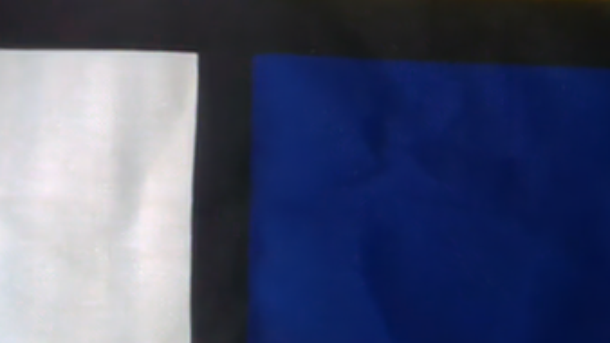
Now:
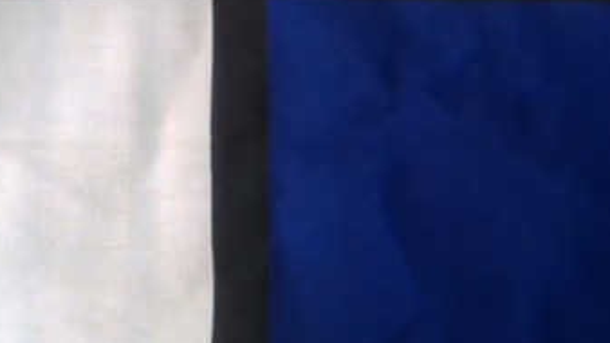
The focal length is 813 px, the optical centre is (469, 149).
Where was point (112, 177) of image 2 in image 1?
[91, 236]
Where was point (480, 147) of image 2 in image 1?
[465, 212]
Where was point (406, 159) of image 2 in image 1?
[390, 223]
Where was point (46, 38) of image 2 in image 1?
[28, 94]
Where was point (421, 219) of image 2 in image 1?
[403, 284]
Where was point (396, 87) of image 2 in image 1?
[381, 150]
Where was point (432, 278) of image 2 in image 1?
out of view
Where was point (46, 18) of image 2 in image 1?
[28, 74]
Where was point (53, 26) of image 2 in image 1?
[36, 81]
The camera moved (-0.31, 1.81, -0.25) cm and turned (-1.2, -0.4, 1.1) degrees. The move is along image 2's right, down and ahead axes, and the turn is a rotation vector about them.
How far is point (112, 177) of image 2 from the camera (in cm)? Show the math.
Match in image 1: (91, 236)
Lens distortion: small
Corrected for the turn = (91, 236) rotated by (1.2, 0.4, -1.1) degrees = (100, 226)
Shift in y = 226 - 177 = 49 px
Pixels from centre = 226 - 149 = 77 px
Depth = (focal length * move down - pixels from centre * move ahead) / shift = (813 * 1.81 - 77 * (-0.25)) / 49 = (1471.53 - (-19.25)) / 49 = 1490.78 / 49 = 30.4 cm
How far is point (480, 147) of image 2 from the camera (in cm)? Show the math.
Match in image 1: (465, 212)
Lens distortion: small
Corrected for the turn = (465, 212) rotated by (1.2, 0.4, -1.1) degrees = (472, 195)
Shift in y = 195 - 147 = 48 px
Pixels from centre = 195 - 149 = 46 px
Depth = (focal length * move down - pixels from centre * move ahead) / shift = (813 * 1.81 - 46 * (-0.25)) / 48 = (1471.53 - (-11.5)) / 48 = 1483.03 / 48 = 30.9 cm
